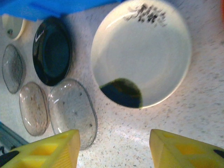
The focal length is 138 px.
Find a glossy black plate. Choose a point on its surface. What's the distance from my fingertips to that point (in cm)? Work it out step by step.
Where the fingertips would meet: at (114, 136), depth: about 9.3 cm
Glossy black plate: at (52, 50), depth: about 31.8 cm
Forward = object depth - fingertip depth = 31.8 - 9.3 = 22.5 cm
Right of the fingertips: about -14.1 cm
Down from the fingertips: about -11.5 cm
Straight-line distance = sqrt(forward^2 + right^2 + down^2) = sqrt(22.5^2 + (-14.1)^2 + (-11.5)^2) = 28.9 cm
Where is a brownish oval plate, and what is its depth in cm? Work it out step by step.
Location: (33, 108)
Edges: (31, 81), (36, 136)
Span in the image = sqrt((36 - 31)^2 + (136 - 81)^2) = 55 px
Real span: about 16.1 cm
Distance = focal length * real span / span in the image = 138 * 16.1 / 55 = 40.4 cm
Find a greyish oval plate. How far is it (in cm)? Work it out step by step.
Location: (12, 68)
Edges: (11, 43), (13, 93)
Span in the image = sqrt((13 - 11)^2 + (93 - 43)^2) = 50 px
Real span: about 16.9 cm
Distance = focal length * real span / span in the image = 138 * 16.9 / 50 = 46.6 cm
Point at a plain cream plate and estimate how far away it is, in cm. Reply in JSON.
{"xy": [12, 24], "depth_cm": 42.8}
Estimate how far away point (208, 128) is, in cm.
16.2
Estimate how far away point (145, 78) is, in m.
0.201
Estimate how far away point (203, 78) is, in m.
0.161
